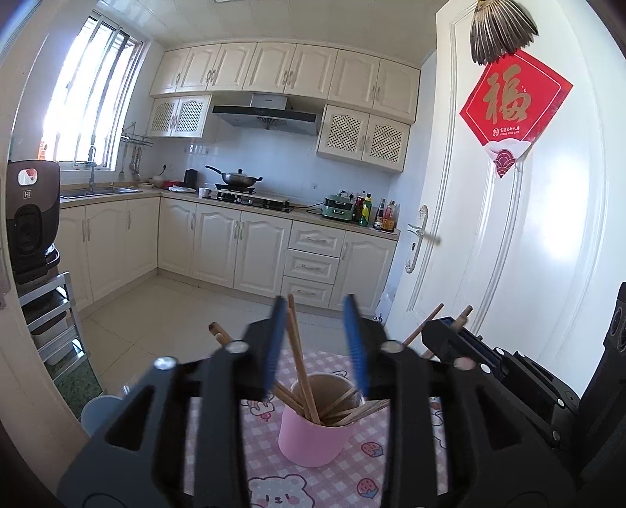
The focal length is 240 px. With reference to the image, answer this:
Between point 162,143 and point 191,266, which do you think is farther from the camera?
point 162,143

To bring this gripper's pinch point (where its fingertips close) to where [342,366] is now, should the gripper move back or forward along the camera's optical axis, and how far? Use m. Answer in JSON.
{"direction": "forward", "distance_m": 0.274}

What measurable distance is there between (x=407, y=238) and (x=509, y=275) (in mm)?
1241

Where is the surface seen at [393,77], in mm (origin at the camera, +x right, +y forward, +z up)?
(668, 1646, 1397)

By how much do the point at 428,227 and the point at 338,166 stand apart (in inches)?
62.52

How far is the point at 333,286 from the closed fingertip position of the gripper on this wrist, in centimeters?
178.1

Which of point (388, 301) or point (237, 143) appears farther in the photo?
point (237, 143)

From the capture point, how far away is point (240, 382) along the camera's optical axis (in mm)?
66

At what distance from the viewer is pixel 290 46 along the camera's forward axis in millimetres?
1605

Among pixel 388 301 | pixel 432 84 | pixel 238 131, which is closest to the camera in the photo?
pixel 388 301

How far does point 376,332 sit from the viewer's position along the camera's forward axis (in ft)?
0.310

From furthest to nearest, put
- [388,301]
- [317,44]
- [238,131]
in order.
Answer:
[238,131], [317,44], [388,301]

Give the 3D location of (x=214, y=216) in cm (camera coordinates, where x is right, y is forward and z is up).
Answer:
(-80.2, 179.9, 19.1)

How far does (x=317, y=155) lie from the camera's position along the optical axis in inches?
82.56

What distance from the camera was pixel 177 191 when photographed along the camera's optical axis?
1875 mm

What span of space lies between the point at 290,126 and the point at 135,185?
1631 mm

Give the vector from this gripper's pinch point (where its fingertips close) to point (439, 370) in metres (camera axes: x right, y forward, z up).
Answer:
(0.047, -0.058, -0.014)

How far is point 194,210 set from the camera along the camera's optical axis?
5.877 feet

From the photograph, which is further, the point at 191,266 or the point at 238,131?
the point at 238,131

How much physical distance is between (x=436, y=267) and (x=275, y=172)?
1.869 meters

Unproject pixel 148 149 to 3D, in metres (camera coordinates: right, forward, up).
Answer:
(-1.796, 2.005, 0.977)

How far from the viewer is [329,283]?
1.873 m

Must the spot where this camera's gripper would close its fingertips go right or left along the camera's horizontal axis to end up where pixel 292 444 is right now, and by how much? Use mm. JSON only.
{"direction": "left", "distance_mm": 25}

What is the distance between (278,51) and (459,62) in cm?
168.6

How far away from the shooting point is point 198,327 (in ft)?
4.592

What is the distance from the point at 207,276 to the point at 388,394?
2098mm

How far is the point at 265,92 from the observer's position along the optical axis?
1716mm
